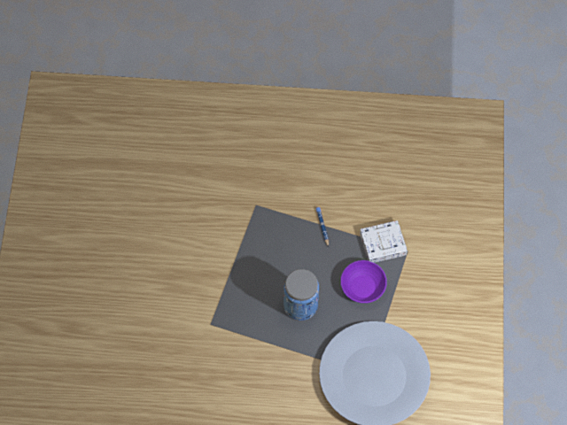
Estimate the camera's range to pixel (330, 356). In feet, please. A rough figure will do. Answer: 10ft
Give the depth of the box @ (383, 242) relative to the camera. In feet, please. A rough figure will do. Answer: 11ft
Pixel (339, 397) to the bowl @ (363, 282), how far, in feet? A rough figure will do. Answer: 1ft
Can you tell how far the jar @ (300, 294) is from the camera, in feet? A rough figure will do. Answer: 10ft
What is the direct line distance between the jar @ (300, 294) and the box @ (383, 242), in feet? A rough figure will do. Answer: 1ft
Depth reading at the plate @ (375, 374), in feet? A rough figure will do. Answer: 10ft
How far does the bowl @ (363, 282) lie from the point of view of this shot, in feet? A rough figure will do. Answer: 11ft
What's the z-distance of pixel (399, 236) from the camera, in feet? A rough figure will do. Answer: 11ft
